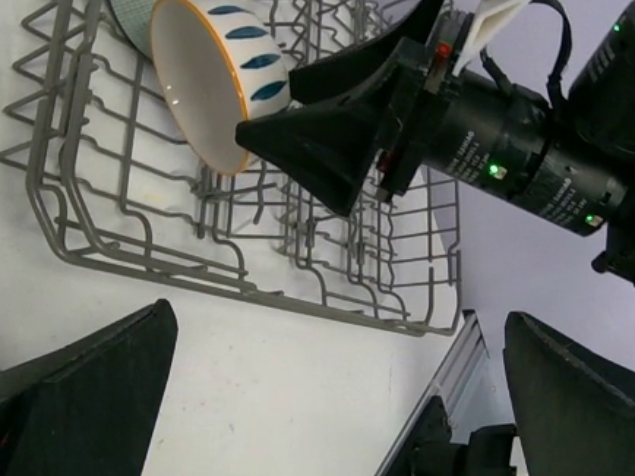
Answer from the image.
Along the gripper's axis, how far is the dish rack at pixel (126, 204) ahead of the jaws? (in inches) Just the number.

7.7

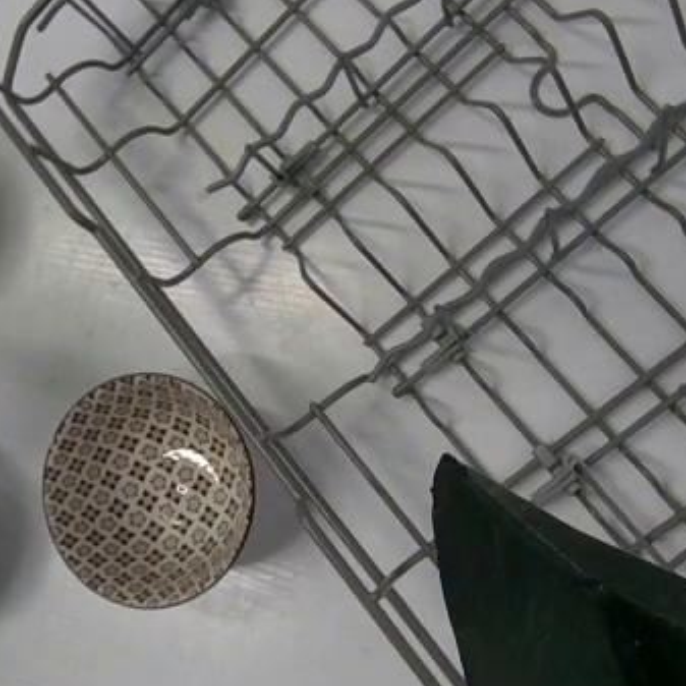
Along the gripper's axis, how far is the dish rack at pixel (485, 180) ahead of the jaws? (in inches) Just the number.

10.1

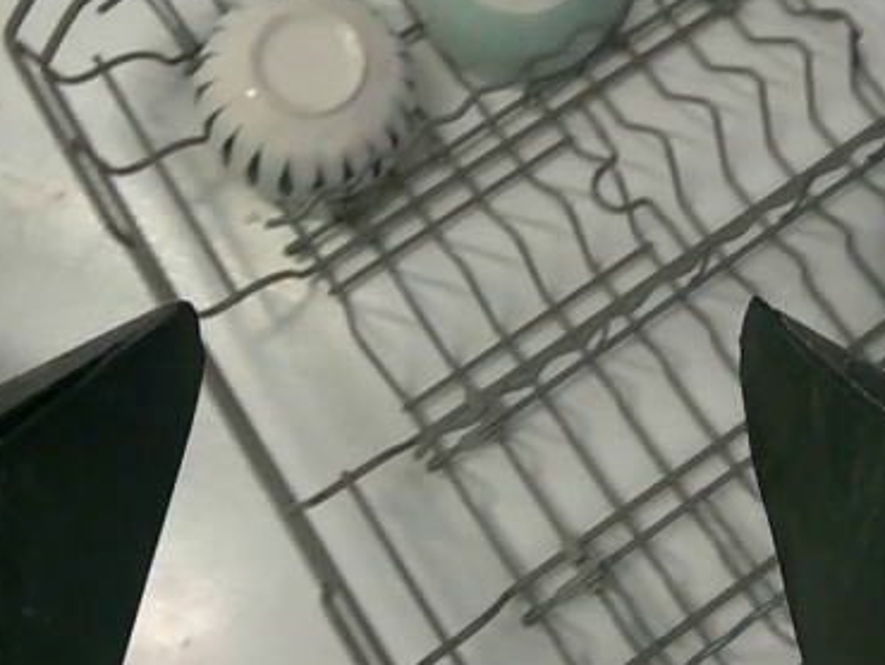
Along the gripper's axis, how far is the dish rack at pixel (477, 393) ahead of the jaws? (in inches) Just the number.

5.8

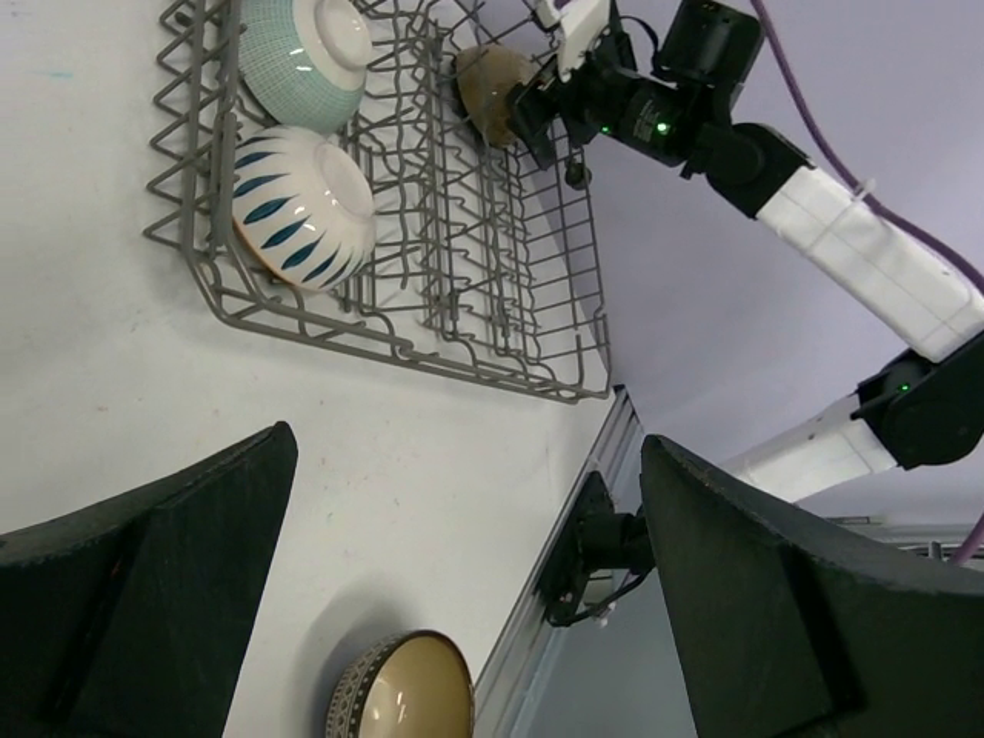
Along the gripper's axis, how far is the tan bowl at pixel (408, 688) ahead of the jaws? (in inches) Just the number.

0.6

